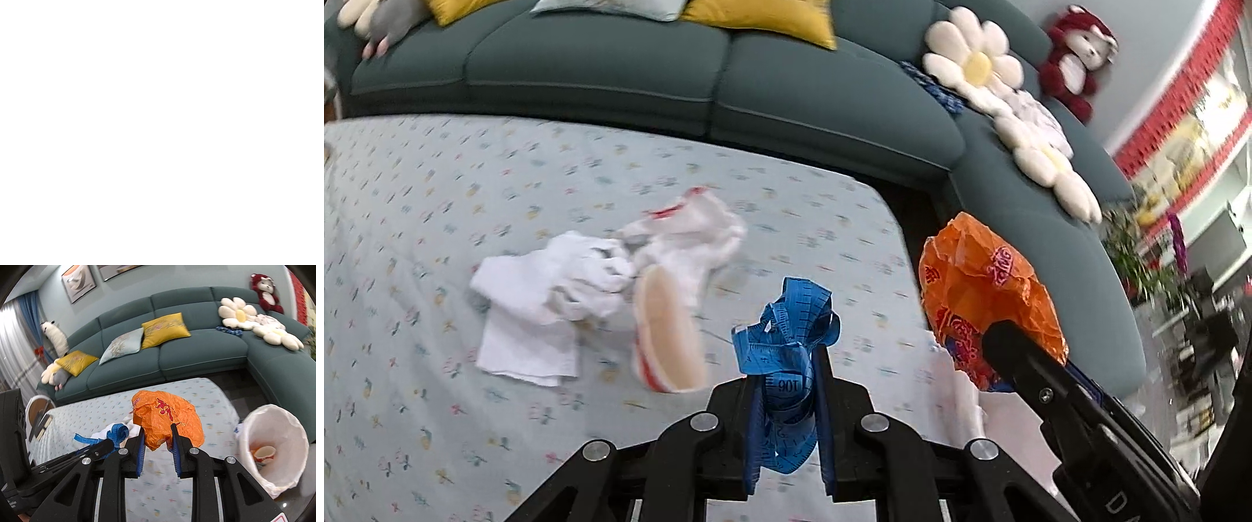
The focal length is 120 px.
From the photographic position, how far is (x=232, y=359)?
2.407 ft

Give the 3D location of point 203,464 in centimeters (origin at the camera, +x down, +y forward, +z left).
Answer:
(4.0, 6.3, -2.7)

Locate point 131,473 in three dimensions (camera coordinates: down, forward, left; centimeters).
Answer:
(4.6, 6.4, 1.7)

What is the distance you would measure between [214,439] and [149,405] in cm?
24.6

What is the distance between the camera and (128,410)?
0.457m

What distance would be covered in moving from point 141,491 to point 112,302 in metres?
1.775

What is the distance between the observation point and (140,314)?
1.142 meters

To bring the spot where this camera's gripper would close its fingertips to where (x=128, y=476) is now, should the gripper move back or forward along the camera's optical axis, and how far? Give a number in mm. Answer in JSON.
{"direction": "back", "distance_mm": 64}

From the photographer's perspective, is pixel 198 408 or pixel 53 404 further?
pixel 53 404

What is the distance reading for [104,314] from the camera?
1159 mm

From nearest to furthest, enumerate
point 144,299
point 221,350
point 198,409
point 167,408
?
point 167,408, point 198,409, point 221,350, point 144,299

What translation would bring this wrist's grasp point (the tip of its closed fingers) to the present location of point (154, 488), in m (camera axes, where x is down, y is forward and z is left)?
(0.179, 0.105, 0.011)

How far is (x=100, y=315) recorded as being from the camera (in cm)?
117.1

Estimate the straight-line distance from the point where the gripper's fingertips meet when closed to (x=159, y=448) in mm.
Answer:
208

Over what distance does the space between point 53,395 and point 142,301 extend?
1.581 m

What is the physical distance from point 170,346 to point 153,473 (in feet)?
2.777

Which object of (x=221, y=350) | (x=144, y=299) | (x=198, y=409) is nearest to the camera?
(x=198, y=409)

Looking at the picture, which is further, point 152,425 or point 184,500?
point 184,500

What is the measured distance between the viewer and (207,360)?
766mm

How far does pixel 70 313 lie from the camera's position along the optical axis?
1.145 meters

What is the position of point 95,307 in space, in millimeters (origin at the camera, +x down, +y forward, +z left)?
(-1217, 1142, 857)

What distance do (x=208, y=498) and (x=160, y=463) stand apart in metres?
0.269

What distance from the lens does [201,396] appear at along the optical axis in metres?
0.400

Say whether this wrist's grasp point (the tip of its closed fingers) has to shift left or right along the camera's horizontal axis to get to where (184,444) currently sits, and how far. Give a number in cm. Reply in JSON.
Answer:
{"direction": "right", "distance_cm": 1.8}

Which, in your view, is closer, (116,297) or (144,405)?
(144,405)

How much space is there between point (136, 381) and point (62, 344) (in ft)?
5.316

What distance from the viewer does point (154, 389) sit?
0.495 m
